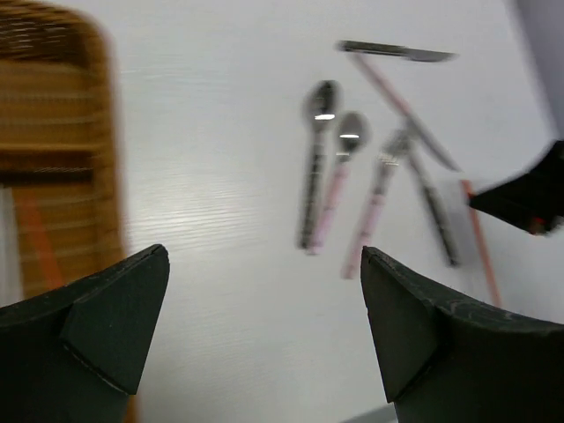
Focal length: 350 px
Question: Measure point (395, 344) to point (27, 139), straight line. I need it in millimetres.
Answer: Looks like 343 millimetres.

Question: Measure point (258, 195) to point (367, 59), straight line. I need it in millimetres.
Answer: Looks like 287 millimetres.

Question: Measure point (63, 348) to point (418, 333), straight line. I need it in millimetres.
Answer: Looks like 85 millimetres.

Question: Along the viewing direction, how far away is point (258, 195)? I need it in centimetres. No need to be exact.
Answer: I'd say 39 centimetres.

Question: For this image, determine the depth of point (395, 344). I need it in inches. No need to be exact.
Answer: Its depth is about 4 inches.

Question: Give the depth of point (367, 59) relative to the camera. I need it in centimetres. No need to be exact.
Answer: 51 centimetres.

